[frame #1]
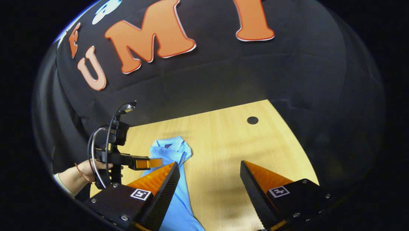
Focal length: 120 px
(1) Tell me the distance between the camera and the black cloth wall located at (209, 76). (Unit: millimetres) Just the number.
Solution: 495
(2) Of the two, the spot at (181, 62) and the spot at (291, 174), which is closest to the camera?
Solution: spot at (291, 174)
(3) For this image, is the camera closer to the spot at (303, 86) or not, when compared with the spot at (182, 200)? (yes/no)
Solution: No.
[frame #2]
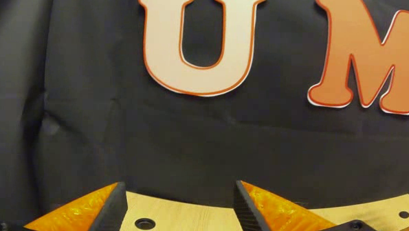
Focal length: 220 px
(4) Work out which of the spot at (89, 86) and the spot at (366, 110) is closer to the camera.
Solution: spot at (366, 110)
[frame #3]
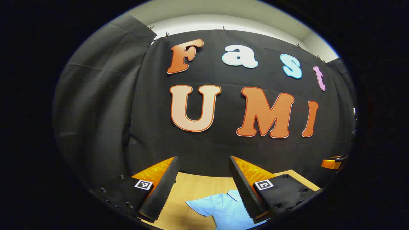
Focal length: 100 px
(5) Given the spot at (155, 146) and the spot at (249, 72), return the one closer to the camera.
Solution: spot at (249, 72)
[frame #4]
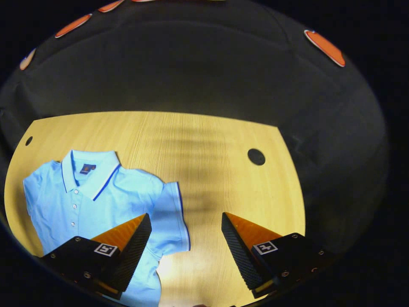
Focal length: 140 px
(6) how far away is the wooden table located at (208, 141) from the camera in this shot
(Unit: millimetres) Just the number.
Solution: 353
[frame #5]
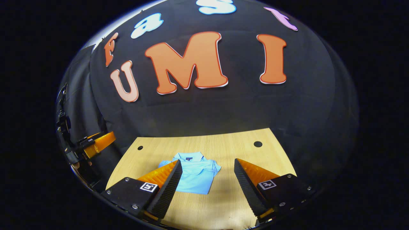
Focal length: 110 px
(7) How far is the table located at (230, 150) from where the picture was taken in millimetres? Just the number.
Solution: 553
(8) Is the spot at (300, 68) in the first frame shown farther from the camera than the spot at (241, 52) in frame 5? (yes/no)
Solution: Yes.
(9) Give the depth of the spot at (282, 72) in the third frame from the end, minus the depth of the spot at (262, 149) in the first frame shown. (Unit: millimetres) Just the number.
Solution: 90
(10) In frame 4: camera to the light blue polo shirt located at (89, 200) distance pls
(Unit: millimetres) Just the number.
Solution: 179
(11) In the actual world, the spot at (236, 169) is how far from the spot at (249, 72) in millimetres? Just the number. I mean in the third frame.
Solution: 625
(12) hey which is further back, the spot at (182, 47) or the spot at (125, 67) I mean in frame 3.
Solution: spot at (182, 47)
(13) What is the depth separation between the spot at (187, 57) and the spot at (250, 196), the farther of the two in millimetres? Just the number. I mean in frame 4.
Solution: 71
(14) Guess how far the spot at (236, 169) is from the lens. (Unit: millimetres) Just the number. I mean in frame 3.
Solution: 106
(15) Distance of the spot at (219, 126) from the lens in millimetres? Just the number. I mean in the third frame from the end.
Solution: 594
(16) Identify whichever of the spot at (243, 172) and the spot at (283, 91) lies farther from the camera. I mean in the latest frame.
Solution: spot at (283, 91)
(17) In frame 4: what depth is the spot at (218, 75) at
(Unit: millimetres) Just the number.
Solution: 256
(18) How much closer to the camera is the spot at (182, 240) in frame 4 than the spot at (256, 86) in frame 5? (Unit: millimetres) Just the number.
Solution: 246
